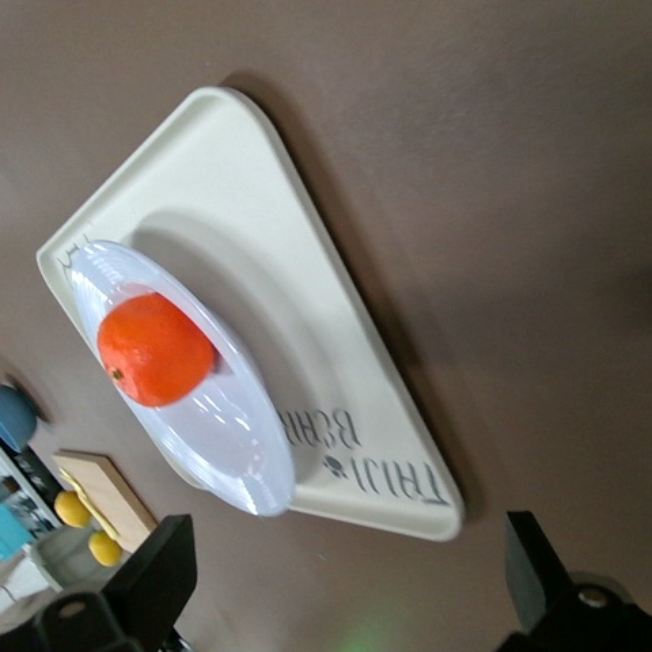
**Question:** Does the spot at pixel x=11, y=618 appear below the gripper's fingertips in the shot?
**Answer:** yep

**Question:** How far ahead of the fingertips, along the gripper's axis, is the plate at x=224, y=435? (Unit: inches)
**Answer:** 10.6 inches

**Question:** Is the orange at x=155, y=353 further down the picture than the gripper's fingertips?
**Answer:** nope

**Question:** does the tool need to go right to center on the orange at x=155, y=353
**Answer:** nope

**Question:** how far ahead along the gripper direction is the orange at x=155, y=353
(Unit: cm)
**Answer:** 16.6 centimeters

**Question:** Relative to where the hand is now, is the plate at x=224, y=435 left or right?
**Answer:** left

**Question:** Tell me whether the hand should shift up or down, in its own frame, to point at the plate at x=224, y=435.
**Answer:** down

